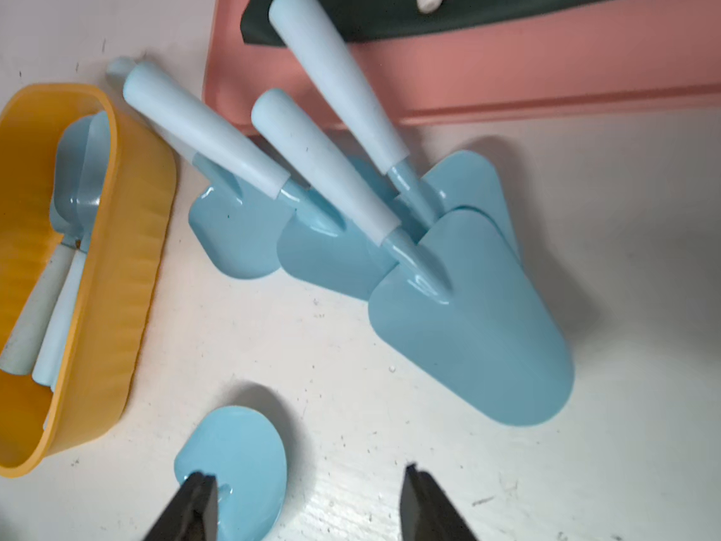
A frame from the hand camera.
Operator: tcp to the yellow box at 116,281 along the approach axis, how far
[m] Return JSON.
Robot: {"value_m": 0.177}
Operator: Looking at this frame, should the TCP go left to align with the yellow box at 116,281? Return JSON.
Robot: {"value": true}
